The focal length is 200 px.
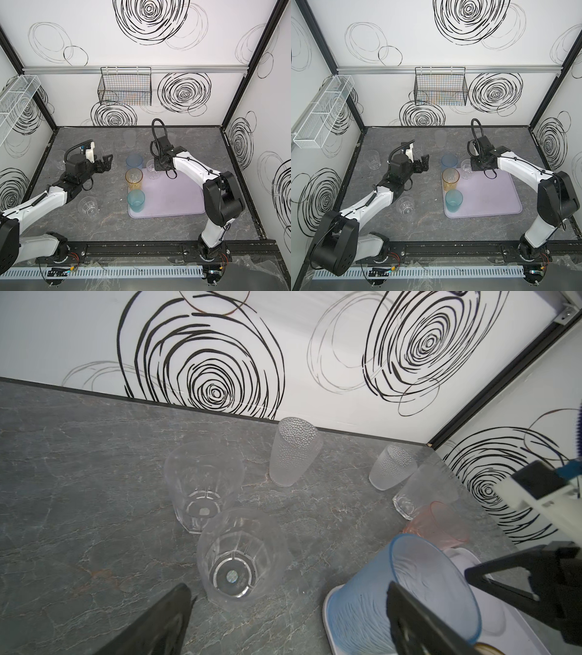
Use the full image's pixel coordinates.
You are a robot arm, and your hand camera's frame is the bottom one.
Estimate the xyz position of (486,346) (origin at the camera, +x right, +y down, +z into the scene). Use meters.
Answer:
(0.507, -0.310, 0.521)

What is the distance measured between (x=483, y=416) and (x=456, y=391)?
0.428ft

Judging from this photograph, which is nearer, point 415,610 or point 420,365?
point 415,610

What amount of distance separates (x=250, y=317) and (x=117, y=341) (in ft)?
0.754

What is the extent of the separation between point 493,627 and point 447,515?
18.0 centimetres

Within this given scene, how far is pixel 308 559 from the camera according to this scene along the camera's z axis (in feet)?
0.997

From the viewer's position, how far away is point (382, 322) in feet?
1.399

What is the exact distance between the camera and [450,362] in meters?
0.532

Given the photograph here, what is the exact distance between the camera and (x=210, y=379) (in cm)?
42.7

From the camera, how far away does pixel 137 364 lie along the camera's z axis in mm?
376

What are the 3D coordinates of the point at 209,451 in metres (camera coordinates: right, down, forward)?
(-0.140, -0.042, 0.361)

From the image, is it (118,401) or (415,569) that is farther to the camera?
(118,401)

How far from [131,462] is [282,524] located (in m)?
0.242

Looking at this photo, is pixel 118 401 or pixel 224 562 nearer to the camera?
pixel 224 562

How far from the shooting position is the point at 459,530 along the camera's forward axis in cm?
35.9

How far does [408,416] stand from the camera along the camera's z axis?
0.638 m

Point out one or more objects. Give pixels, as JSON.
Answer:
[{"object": "clear glass", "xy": [238, 558]}]

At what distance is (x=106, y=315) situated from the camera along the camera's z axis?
1.064 feet
